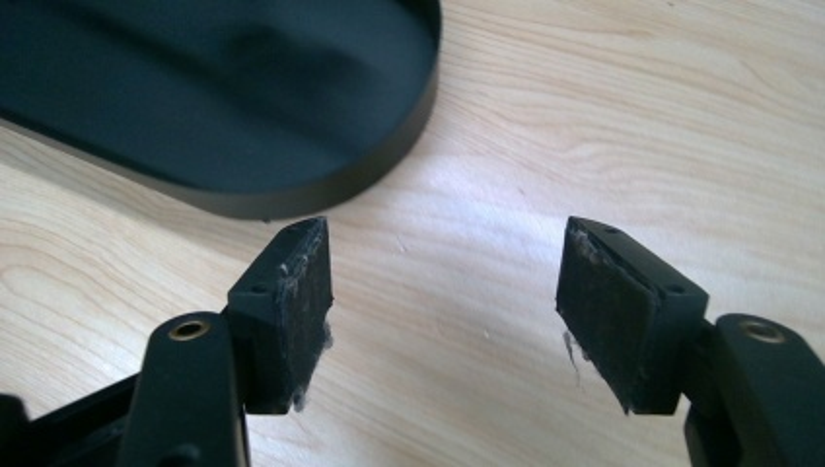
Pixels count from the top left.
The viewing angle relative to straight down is 18 deg.
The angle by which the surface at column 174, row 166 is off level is 2 deg.
